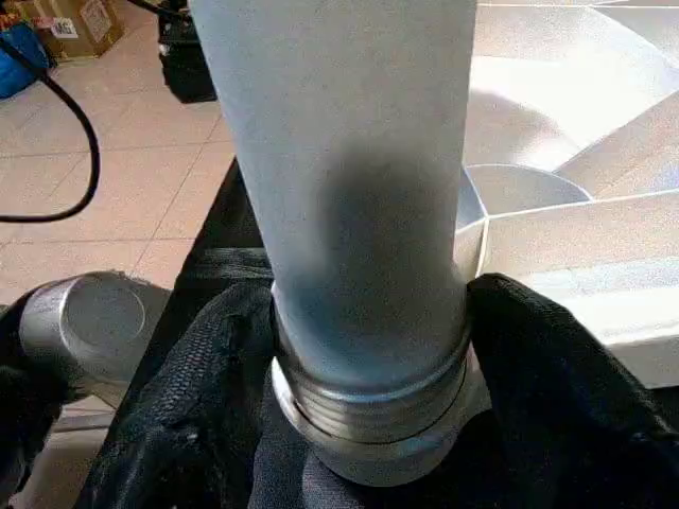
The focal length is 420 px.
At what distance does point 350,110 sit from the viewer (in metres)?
0.055

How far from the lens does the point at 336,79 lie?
5.2cm

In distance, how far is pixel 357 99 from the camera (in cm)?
5.4

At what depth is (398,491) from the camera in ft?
0.434

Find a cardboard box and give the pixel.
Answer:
(53, 27)

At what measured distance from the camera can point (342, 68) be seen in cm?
5.2

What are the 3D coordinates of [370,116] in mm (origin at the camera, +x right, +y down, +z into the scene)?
(4, -19, 56)

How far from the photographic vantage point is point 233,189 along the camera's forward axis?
0.240 metres

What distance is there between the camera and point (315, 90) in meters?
0.054

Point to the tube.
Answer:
(340, 191)

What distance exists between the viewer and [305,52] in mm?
51
